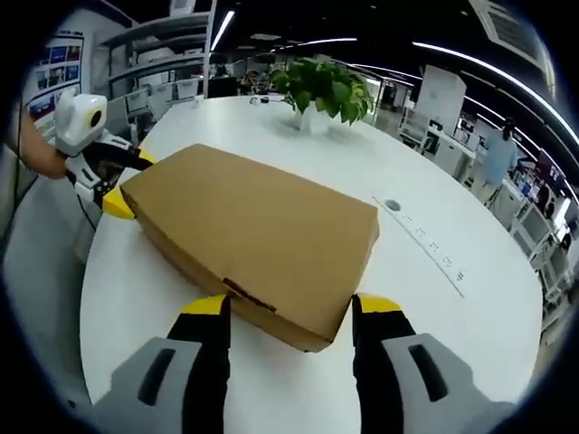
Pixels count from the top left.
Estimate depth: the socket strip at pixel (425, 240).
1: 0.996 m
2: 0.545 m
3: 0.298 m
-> 3: 0.298 m
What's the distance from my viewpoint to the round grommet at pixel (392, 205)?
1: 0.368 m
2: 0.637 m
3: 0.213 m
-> 1: 0.368 m
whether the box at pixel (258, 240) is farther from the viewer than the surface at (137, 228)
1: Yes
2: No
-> 2: No
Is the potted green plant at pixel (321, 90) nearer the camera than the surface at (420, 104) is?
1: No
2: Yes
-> 2: Yes
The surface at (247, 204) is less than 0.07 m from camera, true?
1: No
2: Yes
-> 1: No
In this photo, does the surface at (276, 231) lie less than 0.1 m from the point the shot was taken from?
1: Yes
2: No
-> 2: No
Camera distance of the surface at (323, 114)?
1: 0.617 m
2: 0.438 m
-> 1: 0.617 m
